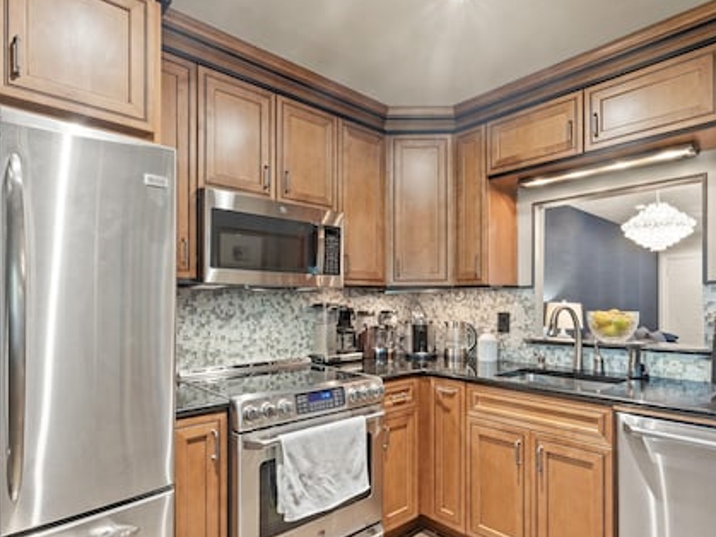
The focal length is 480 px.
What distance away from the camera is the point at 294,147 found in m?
2.63

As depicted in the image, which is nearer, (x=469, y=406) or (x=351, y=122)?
(x=469, y=406)

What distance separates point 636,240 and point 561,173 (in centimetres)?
55

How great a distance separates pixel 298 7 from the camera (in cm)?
209

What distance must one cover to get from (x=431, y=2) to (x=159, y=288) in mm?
1555

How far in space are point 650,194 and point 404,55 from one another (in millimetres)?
1458

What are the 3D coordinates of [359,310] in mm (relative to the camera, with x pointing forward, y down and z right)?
(3203, 288, 17)

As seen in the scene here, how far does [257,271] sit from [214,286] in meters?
0.21

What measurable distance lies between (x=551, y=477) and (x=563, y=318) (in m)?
1.04

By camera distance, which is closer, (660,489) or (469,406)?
(660,489)

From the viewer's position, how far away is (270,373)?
262 centimetres

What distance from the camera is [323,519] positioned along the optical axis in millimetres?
2073

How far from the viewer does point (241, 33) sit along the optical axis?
2316mm

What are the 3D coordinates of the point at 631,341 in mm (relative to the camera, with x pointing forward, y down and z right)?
(2382, 377, 1413)

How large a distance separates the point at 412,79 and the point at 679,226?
159 centimetres

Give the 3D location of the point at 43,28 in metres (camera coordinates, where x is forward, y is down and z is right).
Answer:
(1.57, -0.73, -0.96)

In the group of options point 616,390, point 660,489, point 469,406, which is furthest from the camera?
point 469,406

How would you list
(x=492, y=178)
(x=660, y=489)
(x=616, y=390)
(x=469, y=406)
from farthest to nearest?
(x=492, y=178) → (x=469, y=406) → (x=616, y=390) → (x=660, y=489)

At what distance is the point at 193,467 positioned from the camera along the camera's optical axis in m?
1.78

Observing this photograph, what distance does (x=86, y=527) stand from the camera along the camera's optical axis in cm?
141

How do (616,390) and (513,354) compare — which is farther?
(513,354)

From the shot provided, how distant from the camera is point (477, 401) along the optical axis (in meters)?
2.41

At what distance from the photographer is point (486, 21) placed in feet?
7.00
